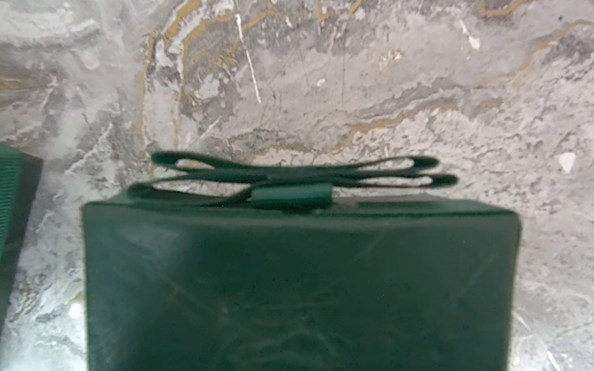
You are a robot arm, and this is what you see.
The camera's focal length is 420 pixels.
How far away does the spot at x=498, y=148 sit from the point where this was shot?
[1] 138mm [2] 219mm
1
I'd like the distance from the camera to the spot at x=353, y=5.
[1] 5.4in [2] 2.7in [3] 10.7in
1
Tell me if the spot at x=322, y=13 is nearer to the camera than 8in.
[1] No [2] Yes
2
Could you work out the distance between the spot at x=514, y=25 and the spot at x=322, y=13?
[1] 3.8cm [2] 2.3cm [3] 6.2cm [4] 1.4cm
3
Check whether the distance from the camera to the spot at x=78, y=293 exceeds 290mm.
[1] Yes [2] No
2
